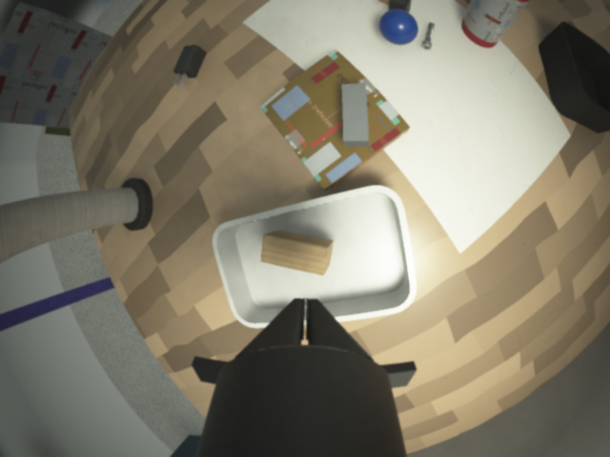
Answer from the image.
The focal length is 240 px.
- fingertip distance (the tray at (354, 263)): 5.6 inches
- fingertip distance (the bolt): 12.5 inches
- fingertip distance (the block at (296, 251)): 4.1 inches
